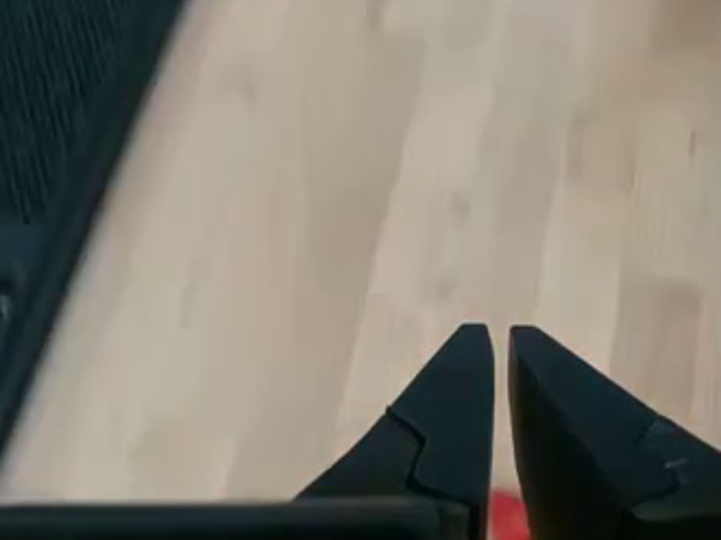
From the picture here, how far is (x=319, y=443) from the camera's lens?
37.7cm

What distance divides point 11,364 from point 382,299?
0.632 ft

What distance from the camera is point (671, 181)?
0.410 meters

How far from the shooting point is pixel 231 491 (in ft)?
1.221

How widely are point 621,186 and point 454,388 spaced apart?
36.6cm

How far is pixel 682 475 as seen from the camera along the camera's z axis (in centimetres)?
6.0

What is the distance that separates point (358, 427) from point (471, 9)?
10.82 inches

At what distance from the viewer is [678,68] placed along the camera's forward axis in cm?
43.3

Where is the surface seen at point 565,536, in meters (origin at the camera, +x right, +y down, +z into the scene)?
(0.023, 0.029, 0.077)

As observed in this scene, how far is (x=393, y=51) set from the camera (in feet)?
1.460

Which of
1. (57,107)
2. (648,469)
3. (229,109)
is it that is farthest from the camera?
(57,107)

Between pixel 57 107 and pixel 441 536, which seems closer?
pixel 441 536

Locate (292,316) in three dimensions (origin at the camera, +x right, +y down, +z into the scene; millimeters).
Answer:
(-36, 25, 398)

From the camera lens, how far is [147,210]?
1.380ft

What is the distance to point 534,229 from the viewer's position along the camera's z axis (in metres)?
0.406

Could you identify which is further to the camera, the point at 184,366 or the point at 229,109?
the point at 229,109

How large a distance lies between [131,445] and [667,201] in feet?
1.083

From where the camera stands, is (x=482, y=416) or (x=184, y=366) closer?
(x=482, y=416)

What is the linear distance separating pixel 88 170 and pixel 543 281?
266mm

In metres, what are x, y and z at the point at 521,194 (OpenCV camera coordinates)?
(0.097, -0.045, 0.413)

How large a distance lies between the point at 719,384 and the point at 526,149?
0.176m

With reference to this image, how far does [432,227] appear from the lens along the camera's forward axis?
1.343 ft

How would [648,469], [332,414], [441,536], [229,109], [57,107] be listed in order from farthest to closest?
[57,107] > [229,109] > [332,414] > [648,469] > [441,536]
